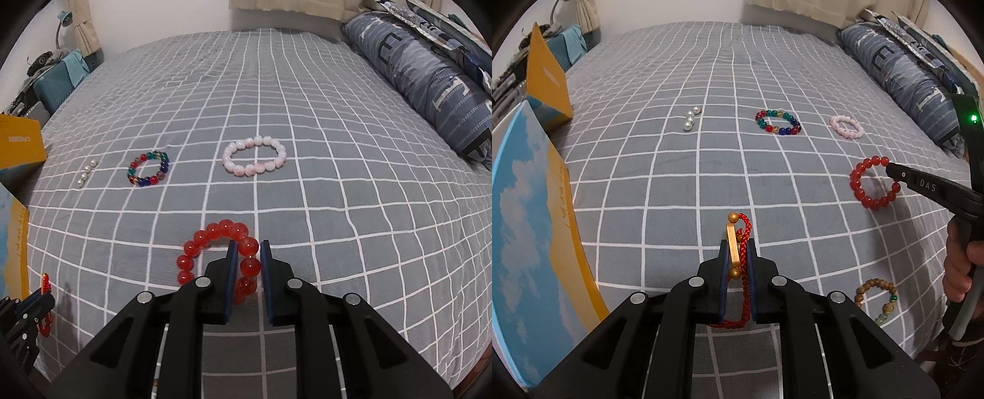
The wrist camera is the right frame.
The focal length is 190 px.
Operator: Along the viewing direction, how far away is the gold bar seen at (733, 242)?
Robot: Approximately 11.6 cm.
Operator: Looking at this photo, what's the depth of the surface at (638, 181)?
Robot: Its depth is about 17.8 cm.
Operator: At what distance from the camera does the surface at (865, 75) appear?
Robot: Around 62.0 cm.
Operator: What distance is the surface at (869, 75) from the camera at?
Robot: The surface at (869, 75) sits about 62.4 cm away.
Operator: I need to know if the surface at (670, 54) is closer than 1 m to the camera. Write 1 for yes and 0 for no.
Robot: 1
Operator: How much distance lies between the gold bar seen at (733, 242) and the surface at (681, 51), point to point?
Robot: Just about 67.0 cm.
